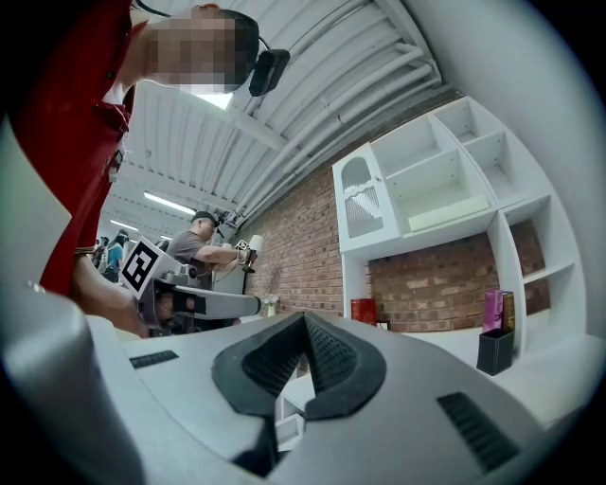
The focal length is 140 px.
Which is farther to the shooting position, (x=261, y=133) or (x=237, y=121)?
(x=261, y=133)

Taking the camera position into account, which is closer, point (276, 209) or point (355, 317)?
point (355, 317)

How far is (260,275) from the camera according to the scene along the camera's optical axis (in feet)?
6.798

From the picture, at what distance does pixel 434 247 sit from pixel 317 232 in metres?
0.974

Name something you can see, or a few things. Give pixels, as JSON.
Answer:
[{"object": "black box", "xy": [494, 351]}]

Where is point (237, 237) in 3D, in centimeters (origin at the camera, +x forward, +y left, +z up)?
(367.7, 182.8, 6.0)

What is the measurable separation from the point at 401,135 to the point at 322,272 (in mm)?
1161

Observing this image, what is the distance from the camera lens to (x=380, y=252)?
0.712 metres

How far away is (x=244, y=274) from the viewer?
252.3cm

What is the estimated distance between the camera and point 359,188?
29.42 inches

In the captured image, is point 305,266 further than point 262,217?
No

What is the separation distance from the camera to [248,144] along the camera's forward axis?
69.65 inches

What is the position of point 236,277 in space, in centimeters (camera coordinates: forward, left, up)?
(229.0, 117.6, -64.8)

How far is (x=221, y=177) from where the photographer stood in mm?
2354

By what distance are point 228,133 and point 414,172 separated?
2.185 meters

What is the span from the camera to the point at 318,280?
1.221 metres

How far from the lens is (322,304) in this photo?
1.111 metres

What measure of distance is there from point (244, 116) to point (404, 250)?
2.083 metres
